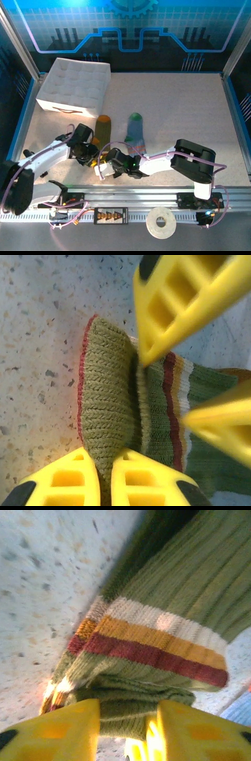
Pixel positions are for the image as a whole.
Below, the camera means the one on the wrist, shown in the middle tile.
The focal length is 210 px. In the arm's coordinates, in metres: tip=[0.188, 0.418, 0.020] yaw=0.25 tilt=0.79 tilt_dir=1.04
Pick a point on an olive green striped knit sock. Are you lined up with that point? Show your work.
Olive green striped knit sock: at (104, 401)
Where the gripper would land, going straight down: (93, 453)
Gap right in the image ≈ -0.006 m (as if seen from straight overhead; perspective puts the point's pixel right of the landing spot)
Gap up in the image ≈ 0.026 m
Image right, in the arm's axes = (cos(yaw), sin(yaw)) = (cos(0.25), sin(0.25)) = (0.969, 0.247)
Image up, in the arm's axes = (-sin(yaw), cos(yaw)) = (-0.247, 0.969)
Move = gap right × image right + gap up × image up = -0.006 × (0.969, 0.247) + 0.026 × (-0.247, 0.969) = (-0.012, 0.024) m
Target = tip + move = (0.188, 0.418) + (-0.012, 0.024) = (0.176, 0.442) m
Distance to move = √((-0.012)² + 0.024²) = 0.027 m
Lined up (within 0.02 m)? 0.027 ≥ 0.02, so no
